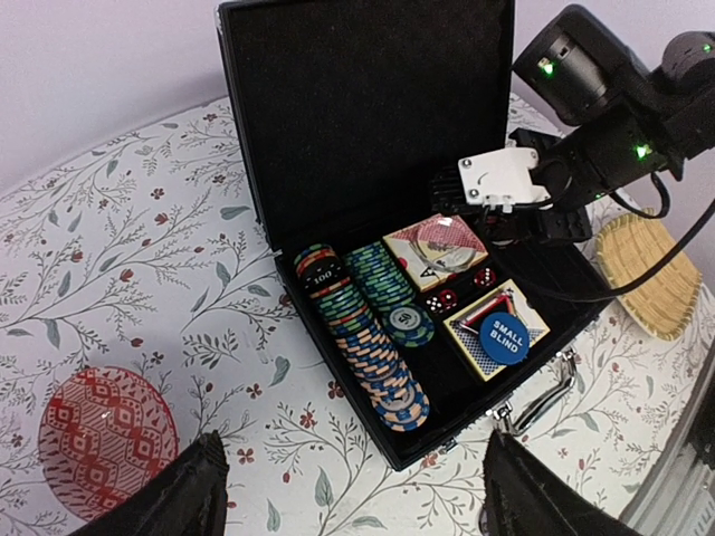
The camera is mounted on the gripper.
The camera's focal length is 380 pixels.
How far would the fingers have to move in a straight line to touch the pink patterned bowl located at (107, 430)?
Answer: 26.4 cm.
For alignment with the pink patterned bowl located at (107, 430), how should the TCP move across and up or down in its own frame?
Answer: Left: 20.0 cm and down: 14.1 cm.
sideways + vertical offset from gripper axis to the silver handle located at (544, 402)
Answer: Right: 17.7 cm and down: 16.4 cm.
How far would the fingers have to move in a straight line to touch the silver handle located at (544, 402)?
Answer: 29.0 cm.
